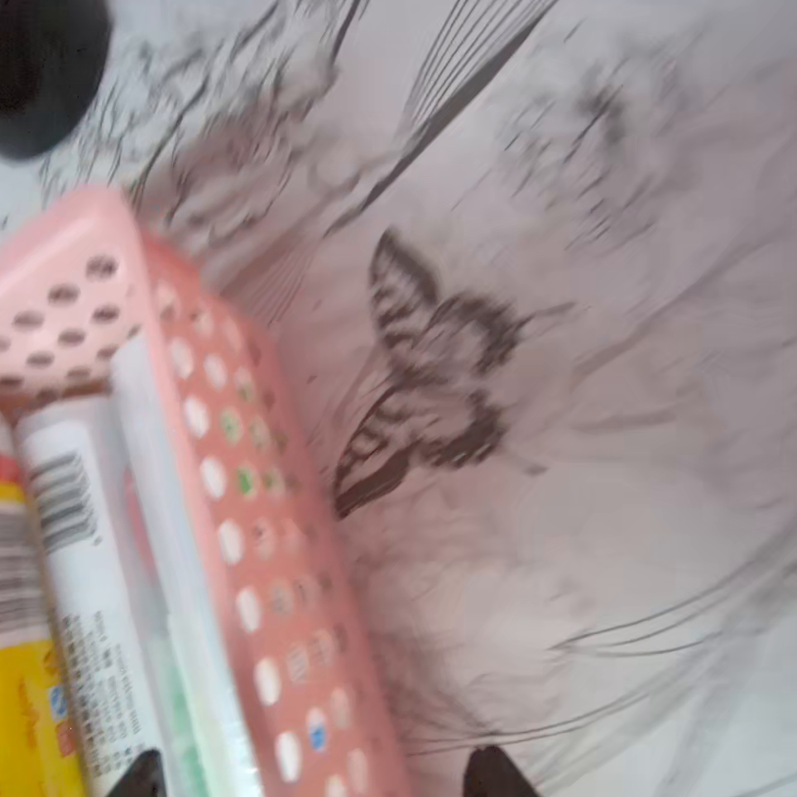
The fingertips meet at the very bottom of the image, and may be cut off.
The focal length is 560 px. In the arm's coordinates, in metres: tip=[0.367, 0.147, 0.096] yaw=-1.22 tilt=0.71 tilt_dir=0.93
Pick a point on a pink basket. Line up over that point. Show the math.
Pink basket: at (31, 328)
Where the gripper would land: (439, 674)
Offset right in the image ≈ -0.105 m
Offset up in the image ≈ 0.096 m
Image right, in the arm's axes = (cos(yaw), sin(yaw)) = (cos(-1.22), sin(-1.22)) = (0.344, -0.939)
Image up, in the arm's axes = (-sin(yaw), cos(yaw)) = (0.939, 0.344)
Move = offset right × image right + offset up × image up = -0.105 × (0.344, -0.939) + 0.096 × (0.939, 0.344) = (0.054, 0.132) m
Target = tip + move = (0.367, 0.147) + (0.054, 0.132) = (0.421, 0.279) m
Length of the move = √(0.054² + 0.132²) = 0.143 m
Lined up before moving (within 0.02 m)? 0.143 ≥ 0.02, so no
